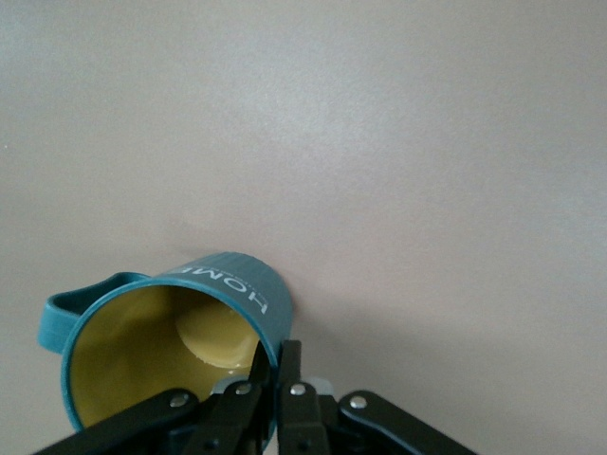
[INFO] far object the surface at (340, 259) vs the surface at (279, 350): the surface at (340, 259)
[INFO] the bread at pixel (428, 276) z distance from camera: can't see any bread
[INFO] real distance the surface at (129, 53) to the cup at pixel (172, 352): 196mm
